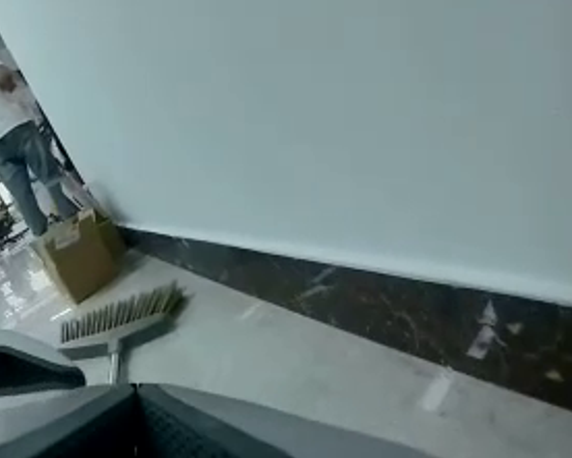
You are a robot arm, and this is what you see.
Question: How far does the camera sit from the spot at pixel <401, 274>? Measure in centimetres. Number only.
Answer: 33

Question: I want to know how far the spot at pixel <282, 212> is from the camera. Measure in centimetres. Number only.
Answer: 44

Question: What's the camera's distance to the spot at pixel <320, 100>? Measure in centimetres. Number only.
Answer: 31

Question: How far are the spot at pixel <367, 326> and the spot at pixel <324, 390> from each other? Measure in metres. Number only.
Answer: 0.09

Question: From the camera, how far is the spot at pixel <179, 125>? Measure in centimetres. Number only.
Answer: 47

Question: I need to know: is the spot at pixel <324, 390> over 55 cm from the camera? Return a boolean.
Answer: false

